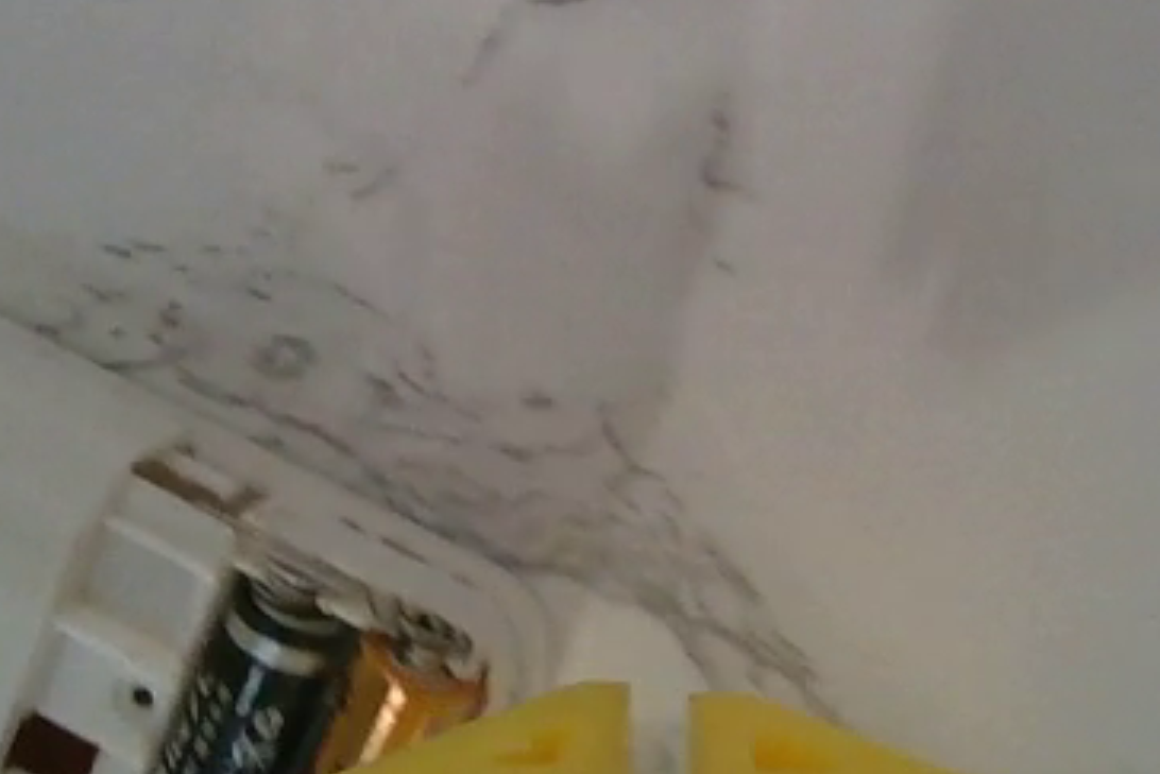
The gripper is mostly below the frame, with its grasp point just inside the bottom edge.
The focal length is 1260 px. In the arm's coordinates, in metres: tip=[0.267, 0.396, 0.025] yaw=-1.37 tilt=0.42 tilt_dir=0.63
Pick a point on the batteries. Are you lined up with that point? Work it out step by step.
Batteries: pixel (259, 721)
Spot straight below the gripper: (689, 686)
Offset right in the picture ≈ -0.032 m
Offset up in the picture ≈ -0.001 m
Picture right, in the arm's axes = (cos(yaw), sin(yaw)) = (cos(-1.37), sin(-1.37)) = (0.199, -0.980)
Picture up, in the arm's axes = (-sin(yaw), cos(yaw)) = (0.980, 0.199)
Move = offset right · picture right + offset up · picture up = -0.032 · (0.199, -0.980) + (-0.001) · (0.980, 0.199) = (-0.007, 0.031) m
Target = tip + move = (0.267, 0.396) + (-0.007, 0.031) = (0.260, 0.427) m
Distance to move = √((-0.007)² + 0.031²) = 0.032 m
Lined up (within 0.02 m)? 0.032 ≥ 0.02, so no
